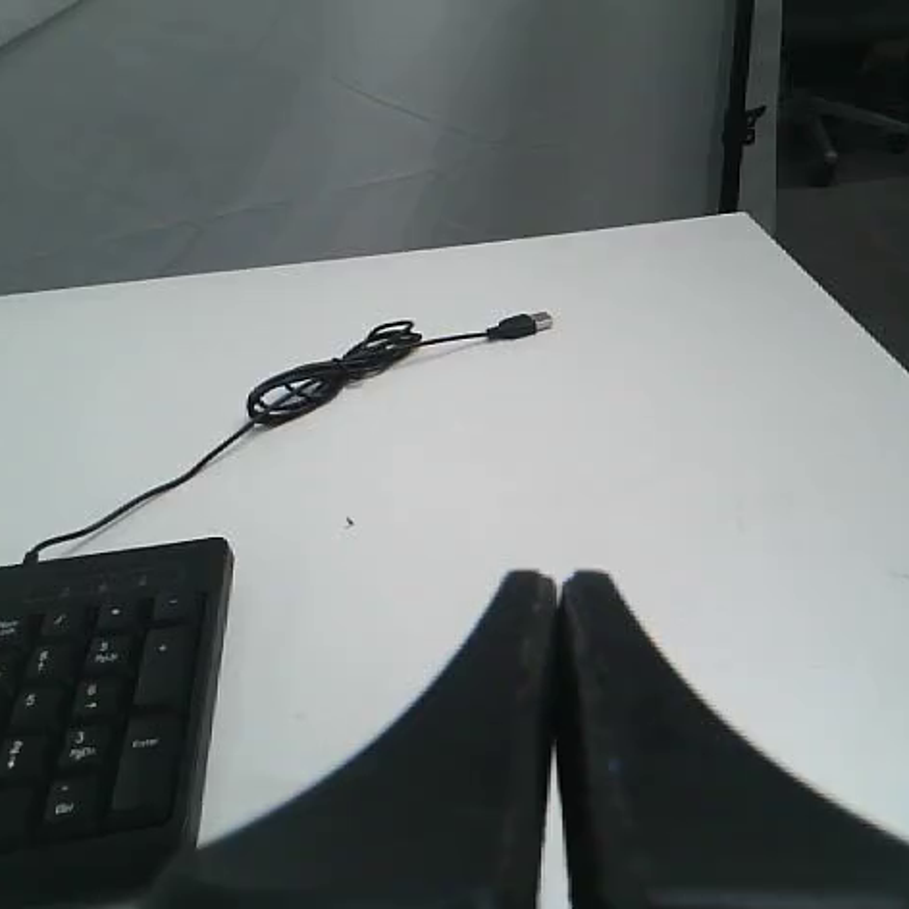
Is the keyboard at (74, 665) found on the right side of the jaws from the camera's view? No
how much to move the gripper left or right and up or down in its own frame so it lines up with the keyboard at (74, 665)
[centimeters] Left by 15.5 centimeters and down by 11.2 centimeters
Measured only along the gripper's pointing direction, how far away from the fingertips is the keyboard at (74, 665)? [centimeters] 17.0 centimeters
